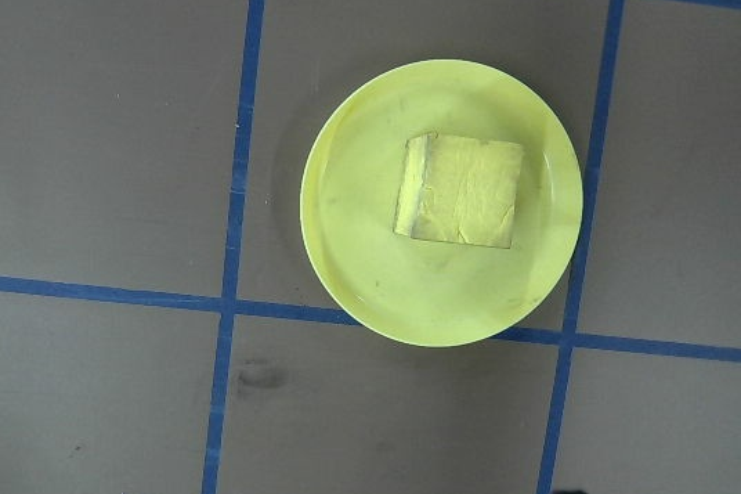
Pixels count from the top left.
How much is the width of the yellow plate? roughly 18.5 cm
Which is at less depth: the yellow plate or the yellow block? the yellow block
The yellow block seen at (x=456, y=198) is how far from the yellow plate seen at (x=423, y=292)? roughly 8.7 cm
